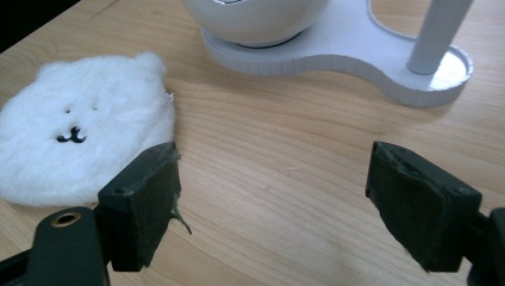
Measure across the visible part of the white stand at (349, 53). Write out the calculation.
Physical size ≈ 20.1 cm
Edge pixels: (211, 53), (465, 53)
Size in the image = 465 - 211 = 254 px
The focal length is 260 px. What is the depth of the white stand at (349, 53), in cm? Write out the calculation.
Depth = focal length × physical size / size in the image = 260 × 20.1 / 254 = 20.6 cm
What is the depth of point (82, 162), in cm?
16.9
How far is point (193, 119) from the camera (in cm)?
21.1
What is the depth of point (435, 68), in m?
0.18
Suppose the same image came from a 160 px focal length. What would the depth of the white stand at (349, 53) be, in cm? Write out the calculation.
Depth = focal length × physical size / size in the image = 160 × 20.1 / 254 = 12.7 cm
